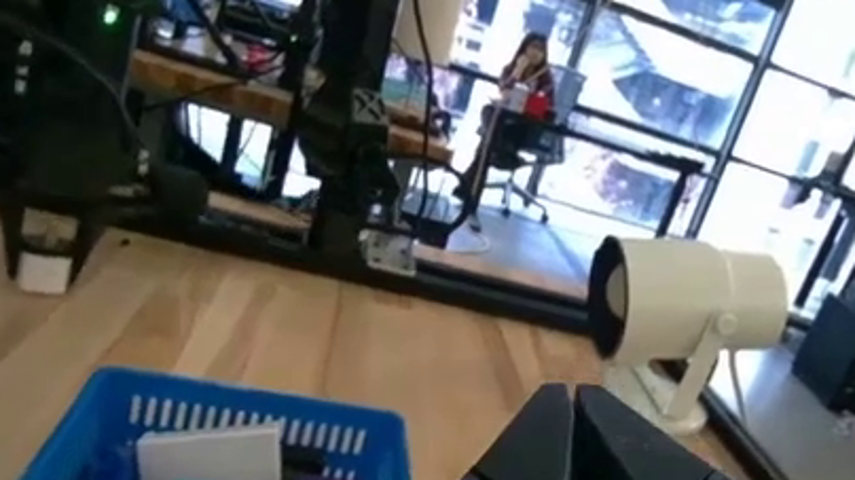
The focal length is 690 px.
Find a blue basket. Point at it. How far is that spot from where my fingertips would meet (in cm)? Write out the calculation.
Where the fingertips would meet: pixel (586, 419), depth ≈ 10.9 cm
Blue basket: pixel (102, 426), depth ≈ 32.3 cm
Ahead = object depth − fingertip depth = 32.3 − 10.9 = 21.4 cm
Right of the fingertips ≈ -20.7 cm
Down from the fingertips ≈ 4.0 cm
Distance = √(ahead² + right² + down²) = √(21.4² + (-20.7)² + 4.0²) = 30.0 cm
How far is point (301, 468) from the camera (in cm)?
35.2
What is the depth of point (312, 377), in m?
0.499
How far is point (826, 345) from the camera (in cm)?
330.1
